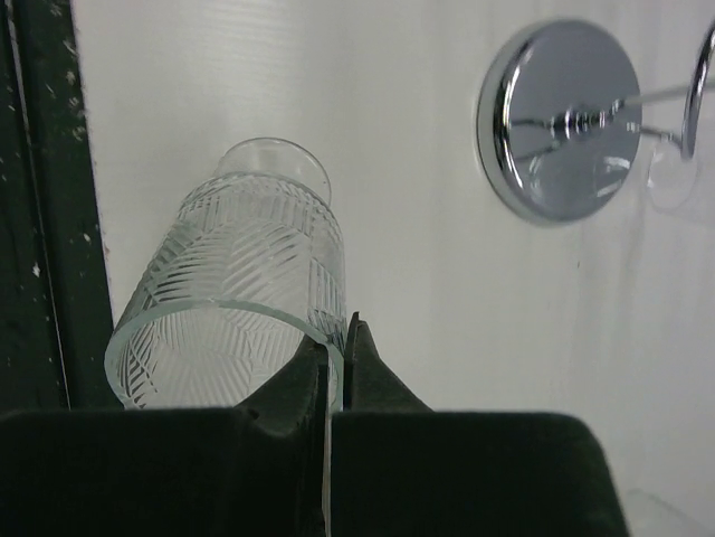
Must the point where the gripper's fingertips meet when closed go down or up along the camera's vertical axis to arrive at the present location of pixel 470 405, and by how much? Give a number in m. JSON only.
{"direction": "down", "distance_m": 0.089}

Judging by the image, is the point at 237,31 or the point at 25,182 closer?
the point at 25,182

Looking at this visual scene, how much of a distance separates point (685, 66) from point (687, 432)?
0.382 metres

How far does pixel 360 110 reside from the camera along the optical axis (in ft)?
0.906

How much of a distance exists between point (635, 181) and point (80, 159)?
417 mm

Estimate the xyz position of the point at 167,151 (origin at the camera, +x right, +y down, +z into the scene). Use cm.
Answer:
(-10.6, -6.5, 23.9)

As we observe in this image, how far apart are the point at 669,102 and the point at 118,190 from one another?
1.447 ft

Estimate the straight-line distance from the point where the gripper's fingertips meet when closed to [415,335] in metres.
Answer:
0.180

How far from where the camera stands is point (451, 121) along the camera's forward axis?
11.90 inches

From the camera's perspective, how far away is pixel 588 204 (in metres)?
0.339

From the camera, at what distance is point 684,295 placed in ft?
1.433

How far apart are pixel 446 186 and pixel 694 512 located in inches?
20.79

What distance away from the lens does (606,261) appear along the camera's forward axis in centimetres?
38.4

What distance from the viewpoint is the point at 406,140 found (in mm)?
291

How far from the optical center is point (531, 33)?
11.99 inches

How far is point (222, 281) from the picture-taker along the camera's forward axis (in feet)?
0.356

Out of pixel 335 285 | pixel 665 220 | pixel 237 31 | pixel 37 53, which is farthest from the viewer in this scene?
pixel 665 220

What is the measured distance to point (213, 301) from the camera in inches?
4.09

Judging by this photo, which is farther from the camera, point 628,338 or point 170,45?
point 628,338

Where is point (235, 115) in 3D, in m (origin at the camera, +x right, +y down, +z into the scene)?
(-0.072, -0.088, 0.249)

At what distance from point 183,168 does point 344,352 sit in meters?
0.179

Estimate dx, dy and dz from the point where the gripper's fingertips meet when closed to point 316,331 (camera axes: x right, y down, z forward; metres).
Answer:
(-0.005, -0.004, -0.034)

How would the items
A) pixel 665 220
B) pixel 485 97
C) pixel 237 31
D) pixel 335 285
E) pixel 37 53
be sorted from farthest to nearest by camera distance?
1. pixel 665 220
2. pixel 485 97
3. pixel 237 31
4. pixel 37 53
5. pixel 335 285

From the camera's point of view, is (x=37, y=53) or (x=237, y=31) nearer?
(x=37, y=53)

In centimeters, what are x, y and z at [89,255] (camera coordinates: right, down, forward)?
(-14.6, -0.8, 23.4)

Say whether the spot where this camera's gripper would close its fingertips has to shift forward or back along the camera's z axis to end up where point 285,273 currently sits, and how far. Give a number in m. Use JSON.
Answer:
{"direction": "back", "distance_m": 0.029}
